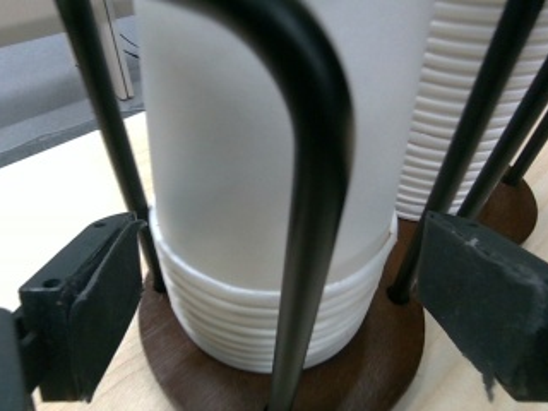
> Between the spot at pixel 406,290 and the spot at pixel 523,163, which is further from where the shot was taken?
The spot at pixel 523,163.
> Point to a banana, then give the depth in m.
Banana not found.
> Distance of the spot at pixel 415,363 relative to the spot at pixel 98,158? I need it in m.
Around 0.192 m.
